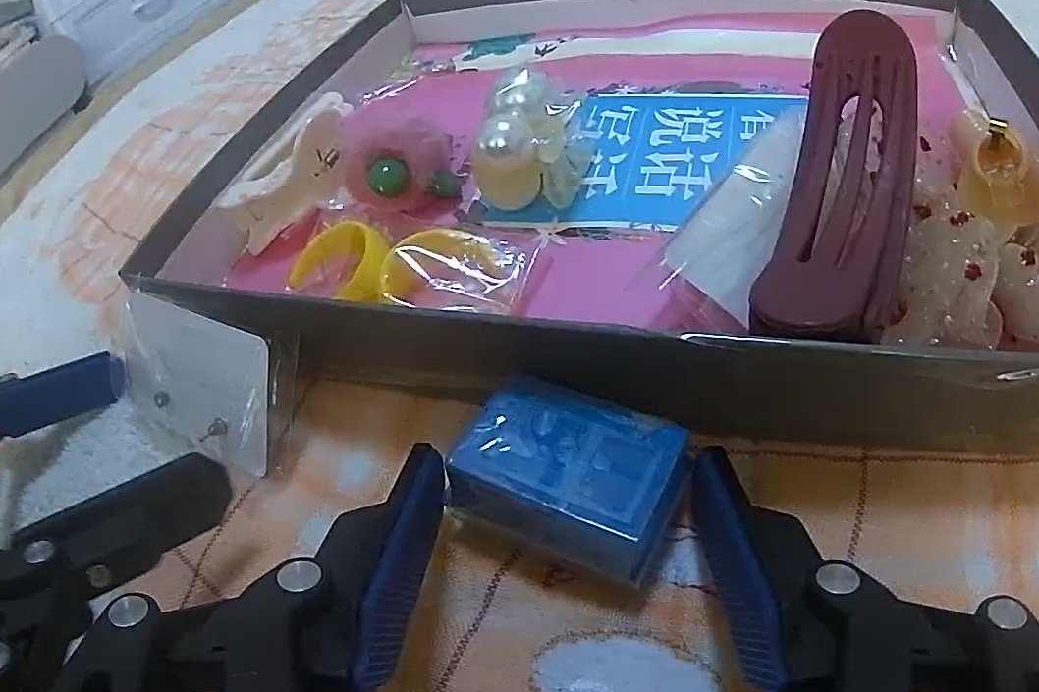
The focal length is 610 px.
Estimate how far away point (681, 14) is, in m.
0.270
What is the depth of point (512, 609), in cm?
11.2
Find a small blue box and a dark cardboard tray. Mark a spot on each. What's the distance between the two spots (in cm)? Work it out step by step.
Small blue box: at (569, 487), depth ≈ 10.7 cm
Dark cardboard tray: at (867, 387), depth ≈ 10.4 cm
Difference across the image ≈ 5.9 cm
Depth difference = 10.7 - 10.4 = 0.3 cm
Total distance = √(difference across the image² + depth difference²) = √(5.9² + 0.3²) = 5.9 cm
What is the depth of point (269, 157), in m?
0.210
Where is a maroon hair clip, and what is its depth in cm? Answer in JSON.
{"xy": [845, 186], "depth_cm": 13.8}
